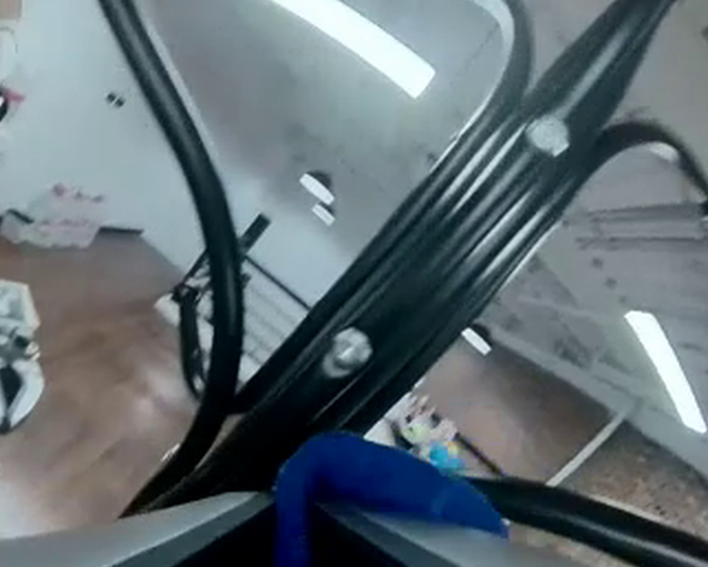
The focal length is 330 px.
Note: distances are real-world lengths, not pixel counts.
How much is the distance from the point at (133, 170) to the point at (358, 93)? Tell me briefly.

It's about 2.46 metres.

How far back from the lens is the point at (120, 80)? Tell me briefly.

I'd estimate 2.16 metres.

Measure the straight-line distance from the point at (526, 535) to the point at (9, 166). Tell me briefly.

Roughly 5.69 metres in a straight line.

Kindly provide the distance between the point at (56, 208) and the point at (120, 80). Tell me briefly.

About 1.24 metres apart.

Pick the nearer of the point at (9, 166) and the point at (133, 170). Tell me briefly.

The nearer one is the point at (9, 166).

Pick the nearer of the point at (56, 208) and the point at (358, 93). Tell me briefly.

Should be the point at (56, 208).

Need to know how much deeper the point at (354, 131) is than the point at (526, 535). Tell me briefly.

The point at (354, 131) is farther by 1.64 metres.

